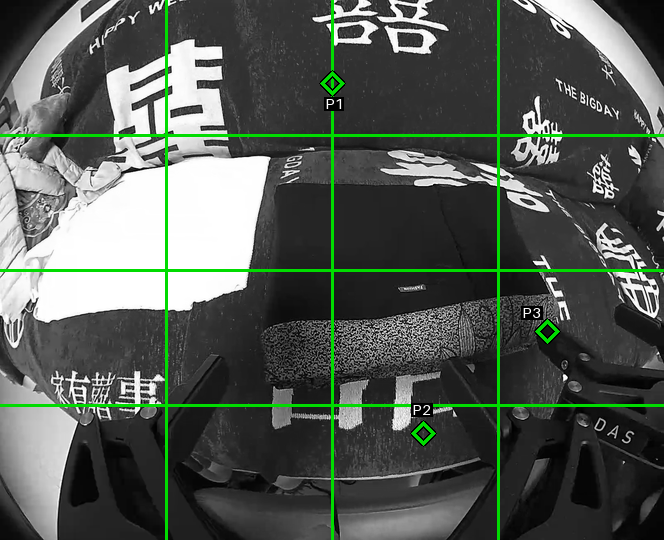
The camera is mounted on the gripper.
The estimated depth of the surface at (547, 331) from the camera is 108mm.
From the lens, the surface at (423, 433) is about 197mm away.
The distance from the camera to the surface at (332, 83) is 358mm.
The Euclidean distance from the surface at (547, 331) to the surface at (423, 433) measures 148mm.
